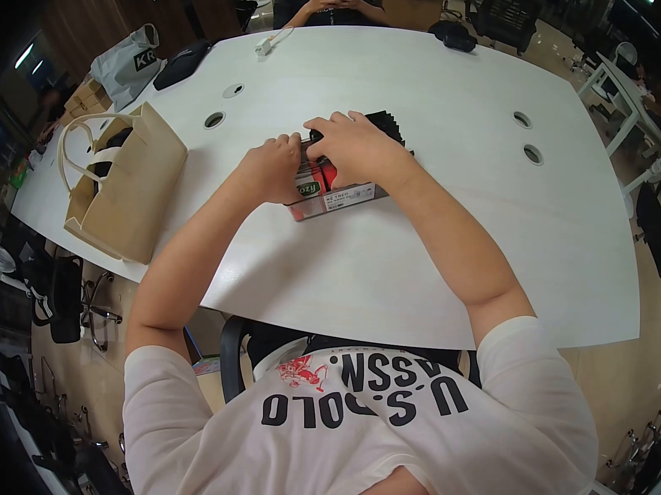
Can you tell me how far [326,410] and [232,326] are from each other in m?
0.349

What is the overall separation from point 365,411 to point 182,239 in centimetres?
28.0

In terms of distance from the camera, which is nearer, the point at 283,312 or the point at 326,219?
the point at 283,312

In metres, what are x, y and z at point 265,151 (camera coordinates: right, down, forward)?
(-0.091, -0.129, 0.326)

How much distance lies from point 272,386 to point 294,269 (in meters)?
0.188

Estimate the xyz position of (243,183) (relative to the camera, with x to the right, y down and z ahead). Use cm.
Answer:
(-10.3, -7.5, 28.4)

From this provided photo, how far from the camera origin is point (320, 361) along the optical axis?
373 millimetres

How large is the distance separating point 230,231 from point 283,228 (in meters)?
0.152

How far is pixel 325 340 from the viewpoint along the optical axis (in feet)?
1.499

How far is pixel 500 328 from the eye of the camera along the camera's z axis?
24.8cm

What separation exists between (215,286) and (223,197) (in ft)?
0.632

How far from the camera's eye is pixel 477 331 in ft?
0.975

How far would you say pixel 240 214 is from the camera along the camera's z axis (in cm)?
29.1

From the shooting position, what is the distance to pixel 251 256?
0.424 metres

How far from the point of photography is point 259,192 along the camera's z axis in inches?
11.58

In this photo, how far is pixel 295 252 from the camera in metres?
0.424

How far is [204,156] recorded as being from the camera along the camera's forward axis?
1.781 feet

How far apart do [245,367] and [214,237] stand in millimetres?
402

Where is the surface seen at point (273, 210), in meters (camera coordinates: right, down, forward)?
(-0.104, -0.066, 0.454)
